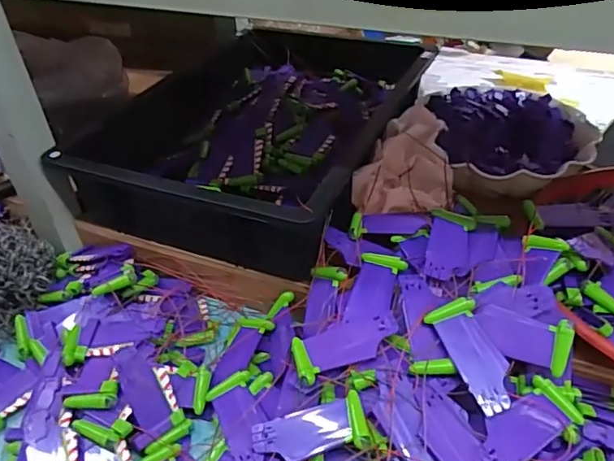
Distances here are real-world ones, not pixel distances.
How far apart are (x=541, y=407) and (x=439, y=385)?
2.97 inches

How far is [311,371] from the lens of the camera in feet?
1.38

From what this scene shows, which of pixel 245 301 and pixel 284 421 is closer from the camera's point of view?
pixel 284 421

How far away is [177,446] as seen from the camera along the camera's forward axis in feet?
1.41

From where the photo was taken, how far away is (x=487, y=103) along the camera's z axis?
2.128ft

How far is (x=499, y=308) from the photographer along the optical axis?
42.0cm

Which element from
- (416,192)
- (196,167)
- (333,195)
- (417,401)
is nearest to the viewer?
(417,401)

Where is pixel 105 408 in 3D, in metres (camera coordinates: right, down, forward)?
(-0.168, 0.148, 0.432)

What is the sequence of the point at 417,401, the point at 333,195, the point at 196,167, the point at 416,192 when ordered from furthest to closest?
the point at 196,167
the point at 416,192
the point at 333,195
the point at 417,401

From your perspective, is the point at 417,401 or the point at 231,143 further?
the point at 231,143

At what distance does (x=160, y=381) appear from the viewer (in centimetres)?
44.4

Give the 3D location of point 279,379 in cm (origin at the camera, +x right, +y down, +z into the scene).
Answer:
(-2.4, 12.9, 45.0)

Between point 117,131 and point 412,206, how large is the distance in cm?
36.9

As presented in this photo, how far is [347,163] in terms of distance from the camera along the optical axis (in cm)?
49.3

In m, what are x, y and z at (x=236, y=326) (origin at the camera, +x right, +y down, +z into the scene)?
(-0.072, 0.099, 0.535)

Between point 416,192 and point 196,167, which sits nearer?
point 416,192

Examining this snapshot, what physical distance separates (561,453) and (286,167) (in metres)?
0.39

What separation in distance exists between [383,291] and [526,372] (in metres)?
0.13

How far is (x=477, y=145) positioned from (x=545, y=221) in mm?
121

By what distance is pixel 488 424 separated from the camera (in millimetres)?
383

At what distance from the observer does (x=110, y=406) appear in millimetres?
433

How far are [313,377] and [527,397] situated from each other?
0.16 metres

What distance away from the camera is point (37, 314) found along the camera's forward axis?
52.5cm
